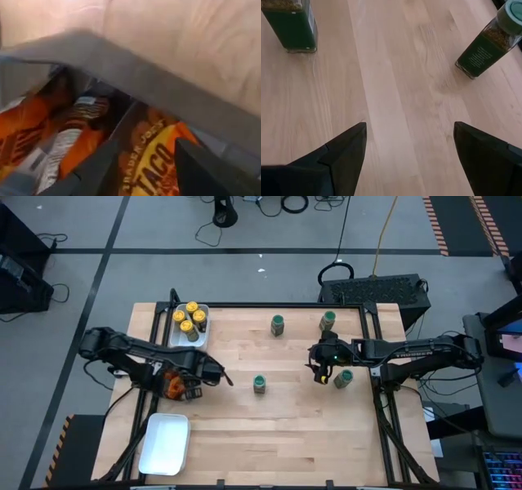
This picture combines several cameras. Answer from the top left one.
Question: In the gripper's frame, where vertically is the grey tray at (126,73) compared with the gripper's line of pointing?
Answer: 2.5 centimetres up

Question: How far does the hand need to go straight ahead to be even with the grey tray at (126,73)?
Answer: ~4.1 centimetres

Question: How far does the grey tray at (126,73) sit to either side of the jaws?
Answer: 0.7 centimetres left

